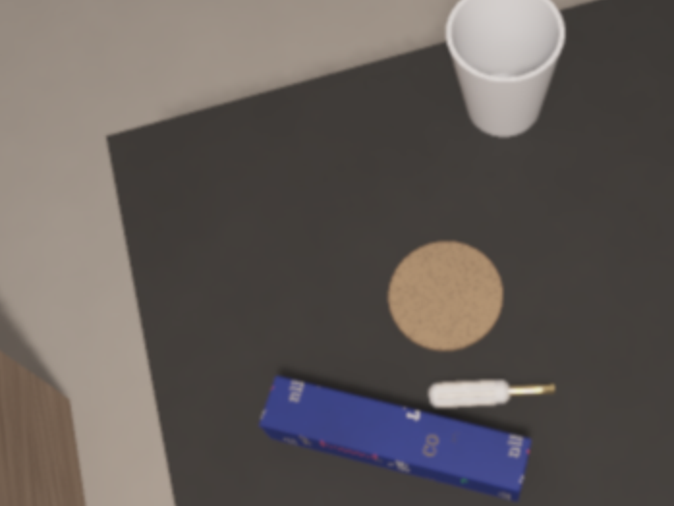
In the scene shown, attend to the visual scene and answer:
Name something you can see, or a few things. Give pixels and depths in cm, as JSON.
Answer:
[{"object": "box", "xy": [396, 439], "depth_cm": 73.4}, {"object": "coaster", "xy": [445, 296], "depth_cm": 81.2}, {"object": "screwdriver", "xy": [481, 393], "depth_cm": 76.6}, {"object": "cup", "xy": [505, 49], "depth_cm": 85.2}]

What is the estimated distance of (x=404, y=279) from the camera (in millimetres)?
822

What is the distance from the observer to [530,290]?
2.650 ft

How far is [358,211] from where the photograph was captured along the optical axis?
2.801 feet

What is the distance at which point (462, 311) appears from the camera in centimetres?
80.5
